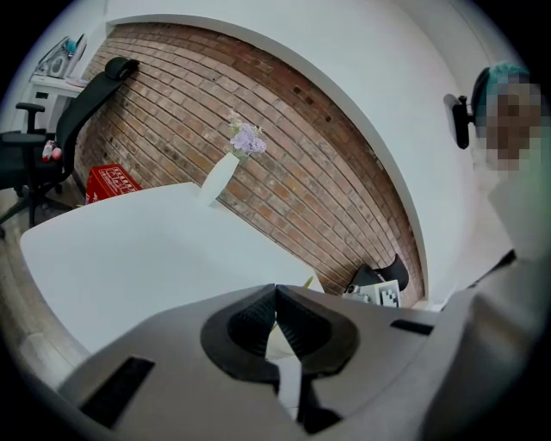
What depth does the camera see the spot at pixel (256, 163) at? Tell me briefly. The range from the camera to the spot at pixel (256, 163) is 54.4cm.
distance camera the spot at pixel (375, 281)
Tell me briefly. Measured from the camera, the spot at pixel (375, 281) is 70.9cm away.
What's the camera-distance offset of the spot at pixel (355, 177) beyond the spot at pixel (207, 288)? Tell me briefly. The extra depth of the spot at pixel (355, 177) over the spot at pixel (207, 288) is 36.5cm.
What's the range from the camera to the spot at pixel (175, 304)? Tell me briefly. The distance from the camera to the spot at pixel (175, 304) is 15.8cm.
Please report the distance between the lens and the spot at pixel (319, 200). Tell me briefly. In this image, the depth of the spot at pixel (319, 200) is roughly 62.2cm.
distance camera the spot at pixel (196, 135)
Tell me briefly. From the viewpoint of this photo, the spot at pixel (196, 135) is 47.9cm away.
